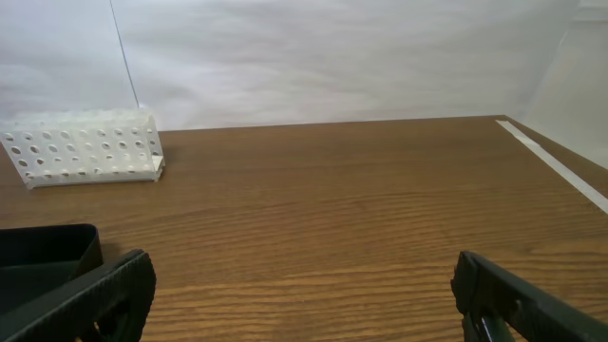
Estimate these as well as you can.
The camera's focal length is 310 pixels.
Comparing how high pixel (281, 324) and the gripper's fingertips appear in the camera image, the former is lower.
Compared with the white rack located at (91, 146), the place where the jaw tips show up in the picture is lower.
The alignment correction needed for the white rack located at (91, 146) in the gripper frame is 290 mm to the left and 91 mm down.
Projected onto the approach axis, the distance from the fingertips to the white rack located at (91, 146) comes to 305 mm.
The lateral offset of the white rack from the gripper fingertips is 290 mm to the left.
